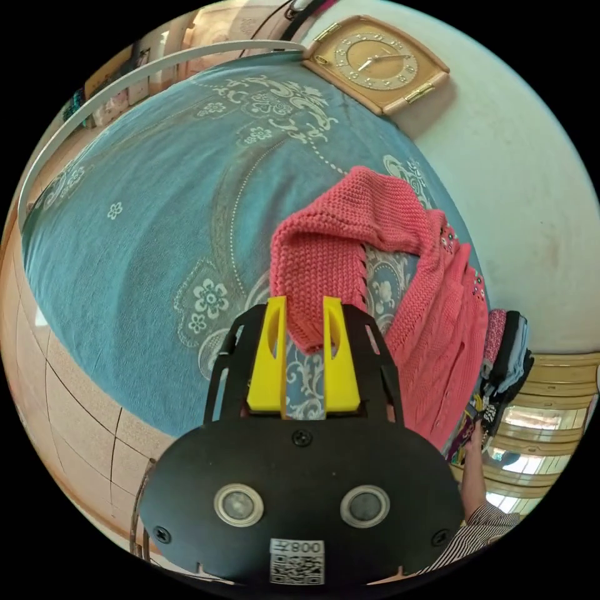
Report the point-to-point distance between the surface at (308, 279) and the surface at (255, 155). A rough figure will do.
180 mm

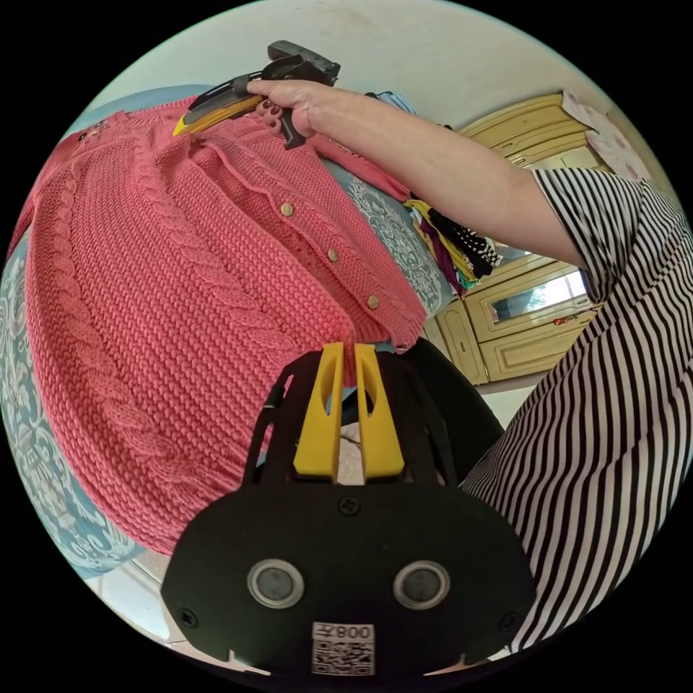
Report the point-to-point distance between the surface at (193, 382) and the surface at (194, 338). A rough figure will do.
33 mm

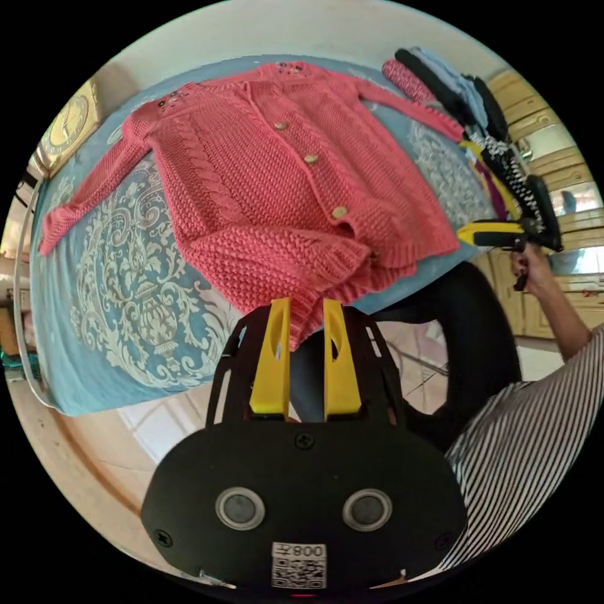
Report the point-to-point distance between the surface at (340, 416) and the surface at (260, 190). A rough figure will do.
243 mm

